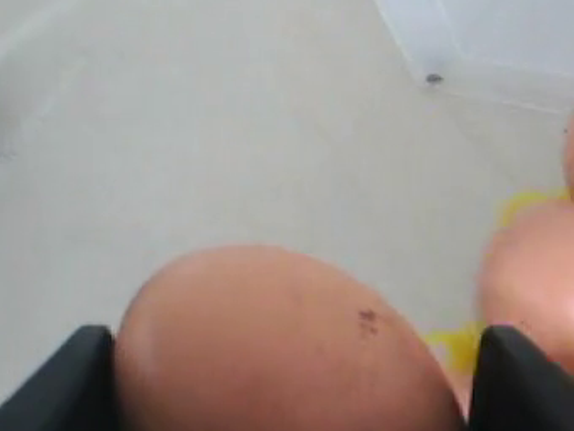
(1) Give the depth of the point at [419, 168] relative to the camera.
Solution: 32.3 cm
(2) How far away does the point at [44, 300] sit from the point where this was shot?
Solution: 38.6 cm
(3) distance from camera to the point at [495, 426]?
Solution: 11.2 cm
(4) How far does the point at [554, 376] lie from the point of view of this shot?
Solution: 10.3 cm
